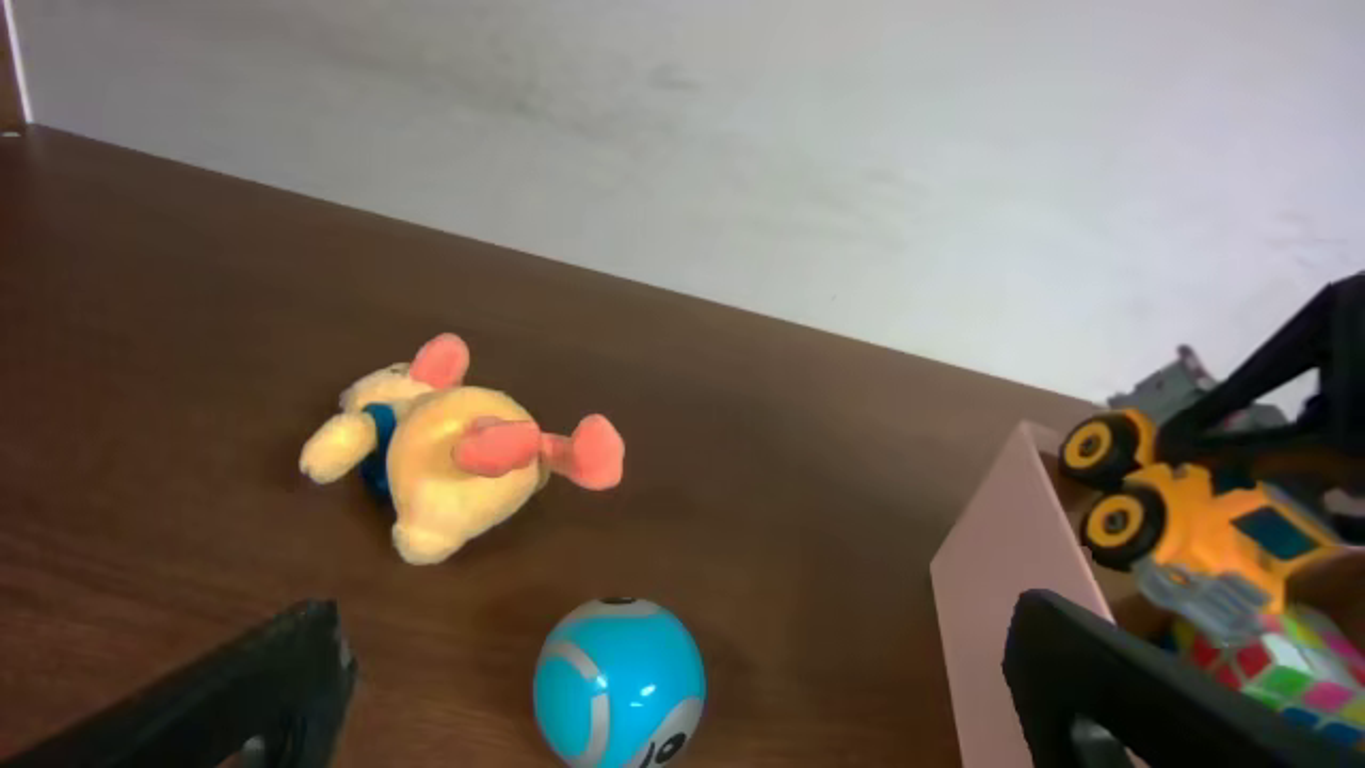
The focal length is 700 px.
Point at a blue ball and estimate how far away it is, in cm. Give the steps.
Pixel: (619, 664)
Edges: (534, 682), (704, 682)
Size in the image = 704 - 534 = 170 px
Actual size ~ 5.6 cm
Distance = focal length * actual size / size in the image = 700 * 5.6 / 170 = 23.1 cm
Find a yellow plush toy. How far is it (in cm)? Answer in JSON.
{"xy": [448, 446], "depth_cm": 27.7}
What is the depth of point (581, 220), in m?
0.588
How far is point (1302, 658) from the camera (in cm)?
30.5
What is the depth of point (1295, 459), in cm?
21.7
